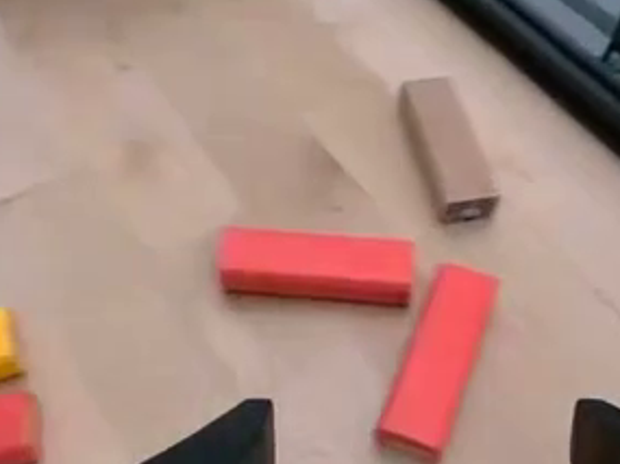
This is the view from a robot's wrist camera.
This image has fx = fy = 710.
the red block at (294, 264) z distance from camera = 0.27 metres
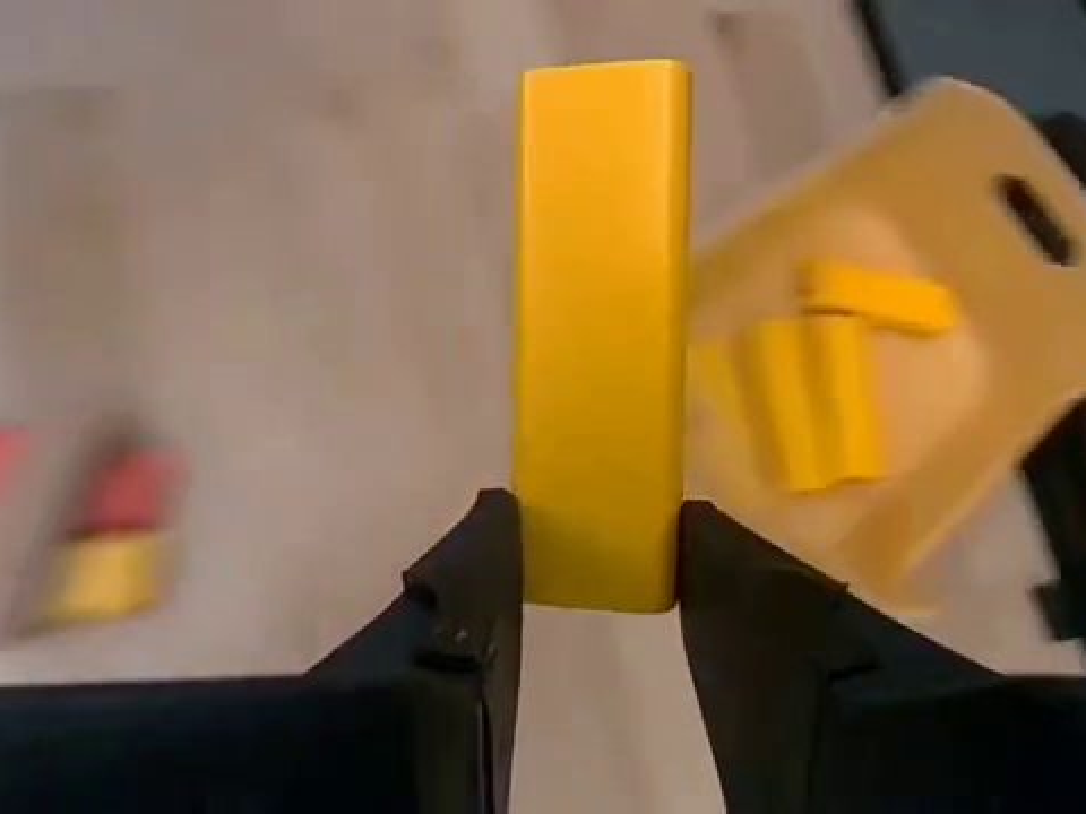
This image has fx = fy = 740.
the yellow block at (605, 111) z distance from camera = 0.09 metres
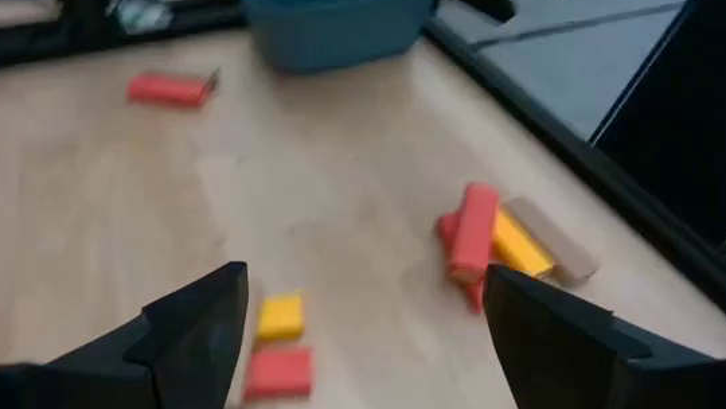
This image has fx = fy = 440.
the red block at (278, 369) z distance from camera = 0.25 metres
